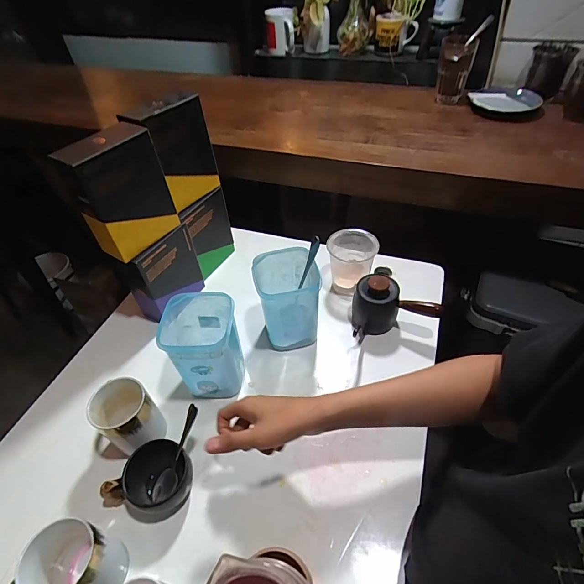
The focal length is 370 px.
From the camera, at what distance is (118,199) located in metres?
0.515

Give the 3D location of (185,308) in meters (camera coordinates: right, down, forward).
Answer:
(-0.159, 0.025, 0.545)

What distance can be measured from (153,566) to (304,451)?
0.732ft

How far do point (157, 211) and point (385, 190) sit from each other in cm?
45.3

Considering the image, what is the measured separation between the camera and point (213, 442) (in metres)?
0.407

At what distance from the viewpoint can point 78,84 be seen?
1.221 m

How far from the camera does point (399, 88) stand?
0.924 meters

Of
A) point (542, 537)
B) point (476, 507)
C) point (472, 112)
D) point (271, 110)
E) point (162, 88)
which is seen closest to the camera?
point (542, 537)

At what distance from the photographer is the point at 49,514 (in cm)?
51.4

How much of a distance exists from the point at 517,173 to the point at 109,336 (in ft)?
2.554

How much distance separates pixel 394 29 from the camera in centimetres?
82.8

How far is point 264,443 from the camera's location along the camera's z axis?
0.390m

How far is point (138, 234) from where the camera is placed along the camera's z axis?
55.0cm

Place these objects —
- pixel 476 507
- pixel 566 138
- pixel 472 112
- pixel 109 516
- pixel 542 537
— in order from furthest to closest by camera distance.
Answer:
pixel 472 112 > pixel 566 138 > pixel 109 516 > pixel 476 507 > pixel 542 537

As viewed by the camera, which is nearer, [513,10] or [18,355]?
[513,10]

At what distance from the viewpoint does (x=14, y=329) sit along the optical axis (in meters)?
1.890

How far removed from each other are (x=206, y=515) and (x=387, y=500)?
0.231 meters

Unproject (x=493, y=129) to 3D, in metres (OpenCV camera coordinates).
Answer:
(0.427, -0.345, 0.776)

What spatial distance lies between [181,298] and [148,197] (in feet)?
0.535

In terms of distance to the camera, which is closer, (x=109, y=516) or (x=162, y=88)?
(x=109, y=516)

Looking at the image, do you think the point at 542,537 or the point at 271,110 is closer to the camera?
the point at 542,537

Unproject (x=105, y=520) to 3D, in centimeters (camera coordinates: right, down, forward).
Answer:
(-24.1, 29.4, 47.1)

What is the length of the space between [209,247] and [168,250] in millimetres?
159
